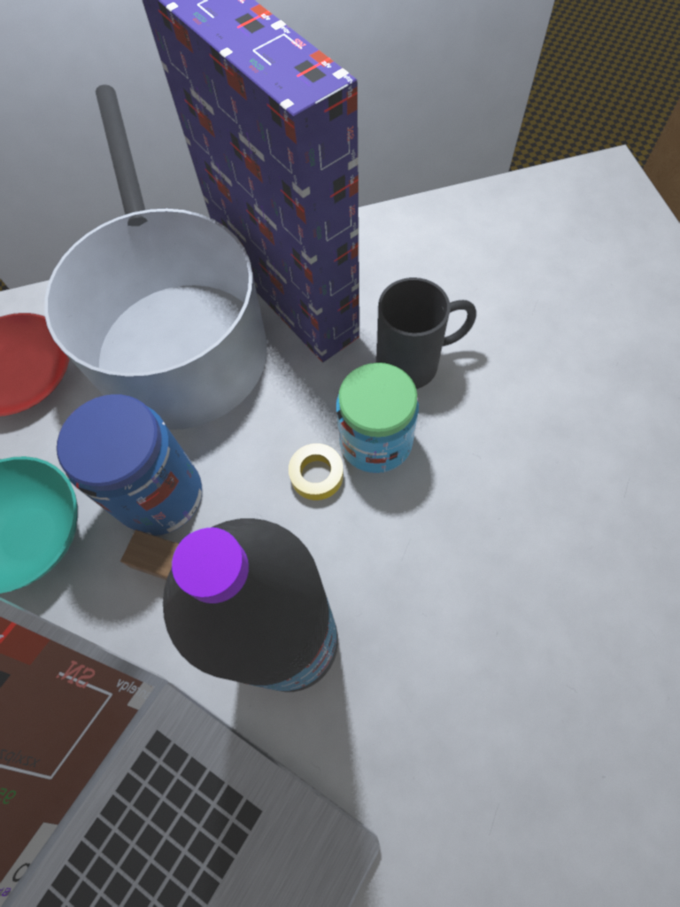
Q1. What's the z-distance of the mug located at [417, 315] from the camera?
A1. ~61.8cm

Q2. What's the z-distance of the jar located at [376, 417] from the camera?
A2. ~51.3cm

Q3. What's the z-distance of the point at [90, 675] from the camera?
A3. ~45.2cm

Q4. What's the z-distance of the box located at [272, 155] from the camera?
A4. ~44.0cm

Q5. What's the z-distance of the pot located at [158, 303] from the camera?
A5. ~69.0cm

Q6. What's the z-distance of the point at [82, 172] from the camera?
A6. ~89.8cm

